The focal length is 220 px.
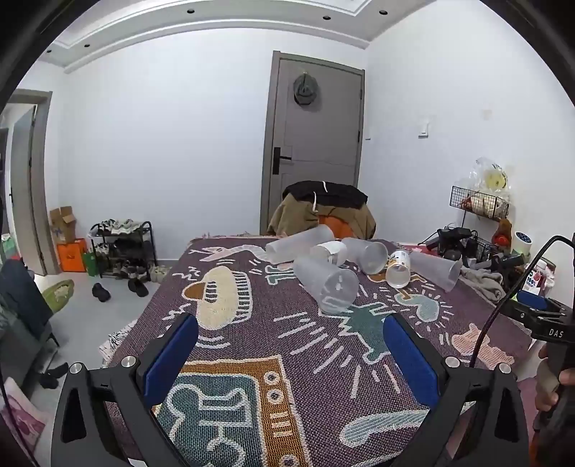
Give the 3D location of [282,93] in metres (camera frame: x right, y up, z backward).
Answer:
(-0.058, 1.302, -1.511)

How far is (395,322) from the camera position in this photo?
0.311 ft

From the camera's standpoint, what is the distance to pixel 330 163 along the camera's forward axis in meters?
1.829

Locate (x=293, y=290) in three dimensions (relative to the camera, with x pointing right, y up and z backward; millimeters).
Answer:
(8, -84, -448)

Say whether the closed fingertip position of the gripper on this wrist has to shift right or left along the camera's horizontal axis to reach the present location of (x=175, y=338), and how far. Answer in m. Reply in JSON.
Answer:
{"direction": "left", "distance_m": 0.049}

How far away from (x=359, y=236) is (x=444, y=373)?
3.967ft

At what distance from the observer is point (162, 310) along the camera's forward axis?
1.113ft

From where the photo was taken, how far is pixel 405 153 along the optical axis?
48.87 inches

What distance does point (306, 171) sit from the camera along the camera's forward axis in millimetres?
1816

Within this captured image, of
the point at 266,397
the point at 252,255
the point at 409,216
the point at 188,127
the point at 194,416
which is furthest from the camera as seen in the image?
the point at 188,127

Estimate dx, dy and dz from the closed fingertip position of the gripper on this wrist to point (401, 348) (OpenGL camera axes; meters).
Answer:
(0.052, -0.011, 0.045)

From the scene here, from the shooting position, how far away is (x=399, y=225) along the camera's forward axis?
1.374 m

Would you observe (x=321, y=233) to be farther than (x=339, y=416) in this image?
Yes

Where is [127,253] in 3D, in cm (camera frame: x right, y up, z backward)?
(-137.9, -2.9, -152.5)

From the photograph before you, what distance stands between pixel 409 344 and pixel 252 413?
0.664 ft

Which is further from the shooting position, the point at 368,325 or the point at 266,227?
the point at 266,227

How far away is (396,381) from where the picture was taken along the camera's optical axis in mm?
237

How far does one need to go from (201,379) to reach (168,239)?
1.879m

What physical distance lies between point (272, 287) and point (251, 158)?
1.526m

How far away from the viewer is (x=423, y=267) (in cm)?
52.0

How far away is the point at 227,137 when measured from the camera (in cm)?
159.6

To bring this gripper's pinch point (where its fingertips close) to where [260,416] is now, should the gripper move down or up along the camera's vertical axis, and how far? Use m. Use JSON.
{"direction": "down", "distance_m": 0.148}

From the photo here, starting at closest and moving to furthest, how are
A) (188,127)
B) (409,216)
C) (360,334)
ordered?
(360,334) < (409,216) < (188,127)

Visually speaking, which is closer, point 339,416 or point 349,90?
point 339,416

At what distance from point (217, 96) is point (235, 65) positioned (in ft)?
1.102

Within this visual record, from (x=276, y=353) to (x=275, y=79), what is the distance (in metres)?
1.952

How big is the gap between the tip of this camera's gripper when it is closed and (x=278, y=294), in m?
0.306
